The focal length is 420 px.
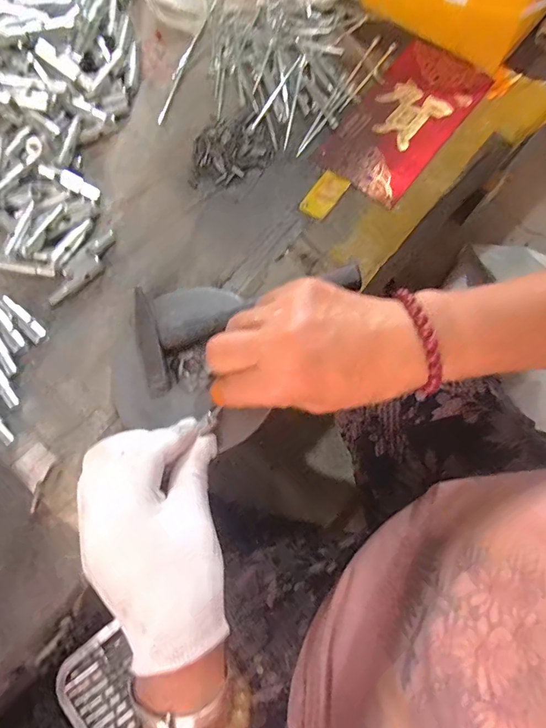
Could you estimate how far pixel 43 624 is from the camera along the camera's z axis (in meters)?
0.286

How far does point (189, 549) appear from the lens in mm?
239

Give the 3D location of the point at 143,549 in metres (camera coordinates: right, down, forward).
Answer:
(-0.071, 0.102, 0.229)

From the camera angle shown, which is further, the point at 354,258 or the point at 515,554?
the point at 354,258

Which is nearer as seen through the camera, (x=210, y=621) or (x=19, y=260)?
(x=210, y=621)

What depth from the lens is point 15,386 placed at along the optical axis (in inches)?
12.69

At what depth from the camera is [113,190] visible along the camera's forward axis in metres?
0.369

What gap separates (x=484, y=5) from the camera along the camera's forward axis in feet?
1.114

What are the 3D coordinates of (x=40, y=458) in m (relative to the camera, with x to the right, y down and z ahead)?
(-0.172, 0.070, 0.309)

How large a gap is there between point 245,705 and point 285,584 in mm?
209

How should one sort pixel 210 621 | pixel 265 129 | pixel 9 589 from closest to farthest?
pixel 210 621 < pixel 9 589 < pixel 265 129

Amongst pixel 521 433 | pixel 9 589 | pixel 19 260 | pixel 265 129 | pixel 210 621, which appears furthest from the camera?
pixel 521 433

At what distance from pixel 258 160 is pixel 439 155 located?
16.0cm

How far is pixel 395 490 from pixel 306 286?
12.36 inches

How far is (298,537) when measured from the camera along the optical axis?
0.502 meters

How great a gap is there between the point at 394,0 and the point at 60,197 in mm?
353

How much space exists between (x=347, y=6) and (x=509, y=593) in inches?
20.15

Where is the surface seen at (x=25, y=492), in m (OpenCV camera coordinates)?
(-0.180, 0.093, 0.304)

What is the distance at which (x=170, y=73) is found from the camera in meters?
0.398

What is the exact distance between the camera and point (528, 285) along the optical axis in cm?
26.8

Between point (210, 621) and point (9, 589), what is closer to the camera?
point (210, 621)

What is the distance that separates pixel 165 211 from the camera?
14.24 inches

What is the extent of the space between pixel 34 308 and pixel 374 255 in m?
0.281
